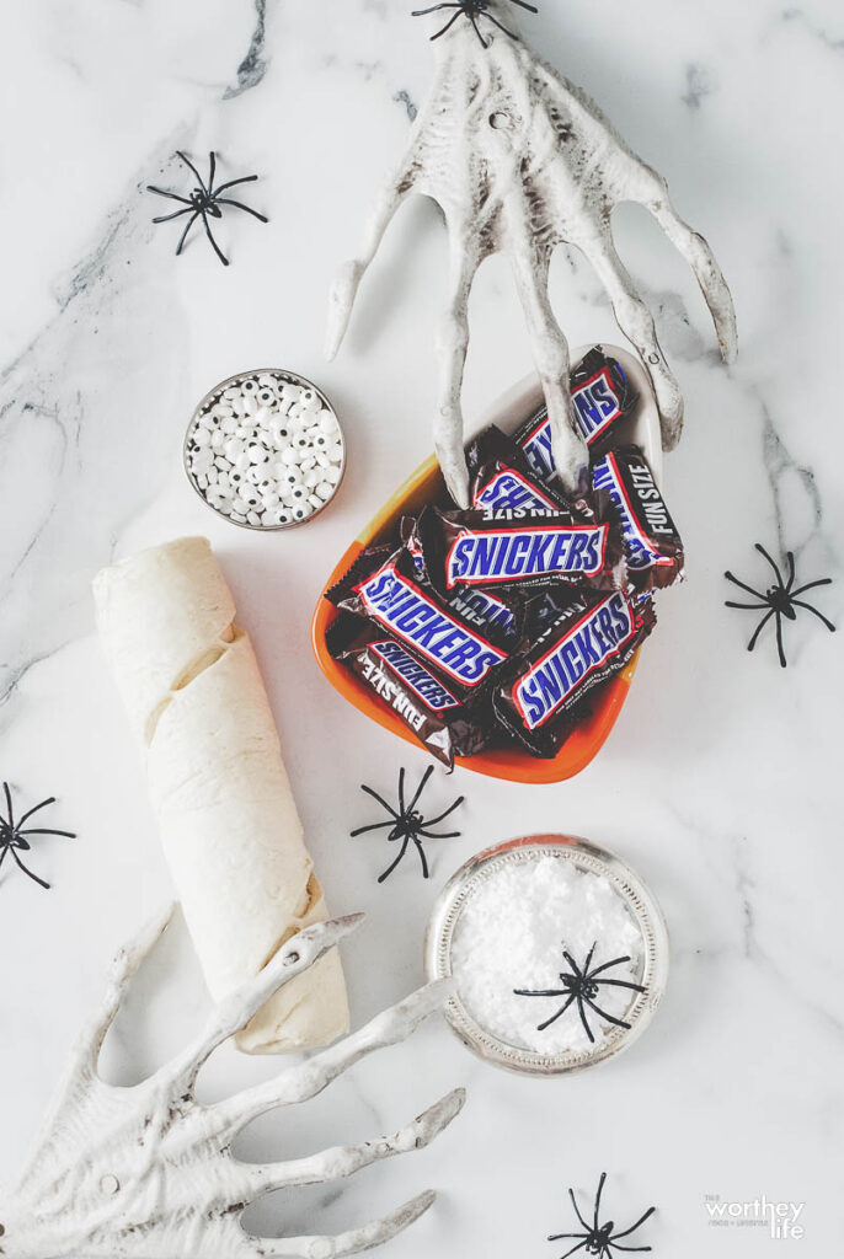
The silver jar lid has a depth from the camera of 0.712 metres.
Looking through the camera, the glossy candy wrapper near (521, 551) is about 0.663 metres away.
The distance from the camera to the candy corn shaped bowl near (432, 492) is 0.695 metres.
